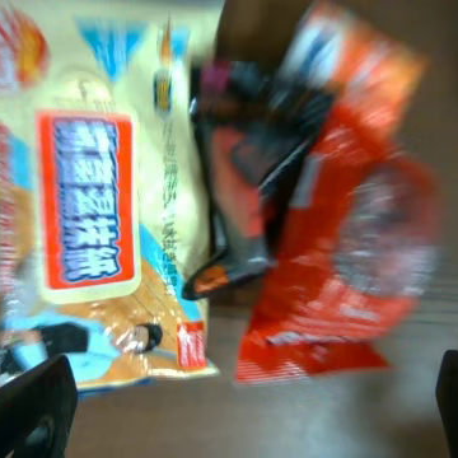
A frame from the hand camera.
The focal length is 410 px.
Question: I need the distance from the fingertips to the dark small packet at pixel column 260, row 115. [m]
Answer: I estimate 0.164 meters.

